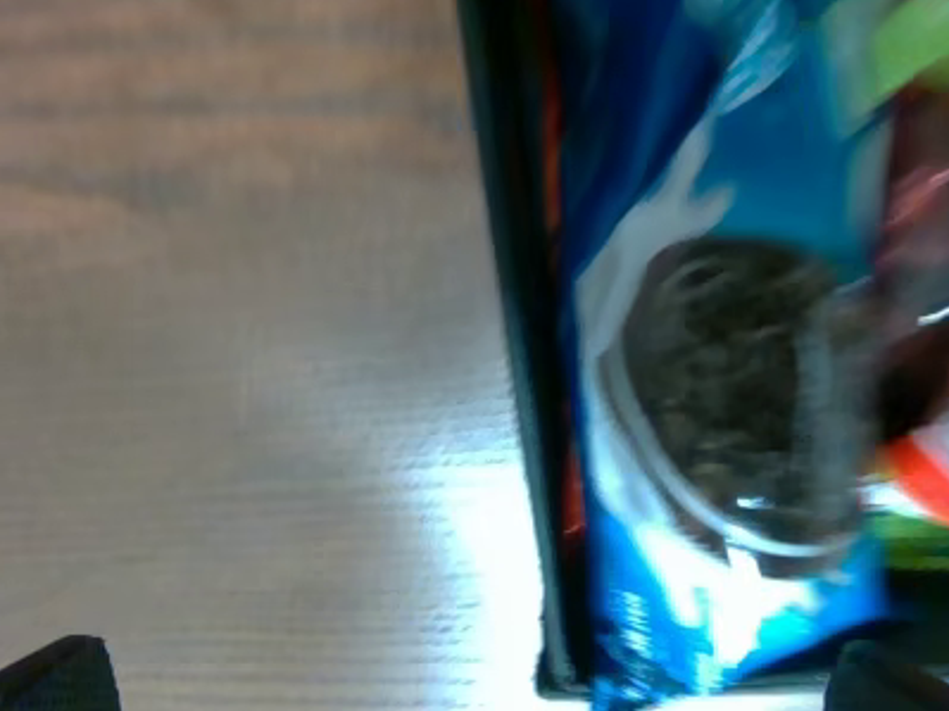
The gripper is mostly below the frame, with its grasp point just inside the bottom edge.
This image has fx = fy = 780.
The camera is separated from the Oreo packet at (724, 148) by 83 millimeters.
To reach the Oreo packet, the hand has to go right.
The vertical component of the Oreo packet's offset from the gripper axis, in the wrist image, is 61 millimeters up.
